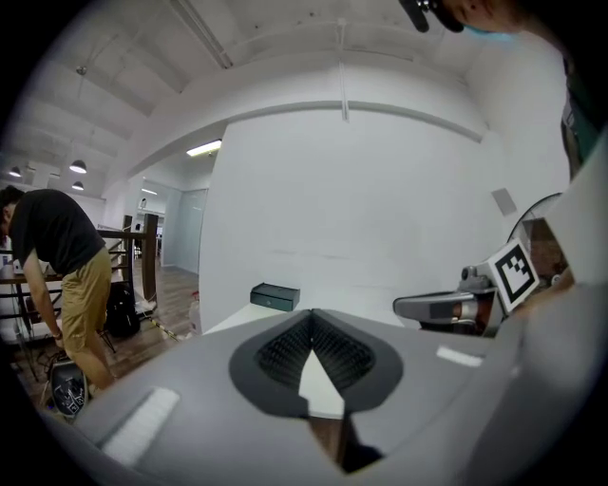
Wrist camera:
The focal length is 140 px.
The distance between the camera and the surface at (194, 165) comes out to 3072 millimetres.
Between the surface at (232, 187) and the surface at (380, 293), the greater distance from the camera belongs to the surface at (232, 187).
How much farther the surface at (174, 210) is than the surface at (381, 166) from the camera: 2553 millimetres.
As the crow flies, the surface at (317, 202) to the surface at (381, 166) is 457 millimetres.
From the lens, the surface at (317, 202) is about 815 millimetres away.
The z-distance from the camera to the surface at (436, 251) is 671 millimetres.
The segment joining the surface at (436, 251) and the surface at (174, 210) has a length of 5431 millimetres.
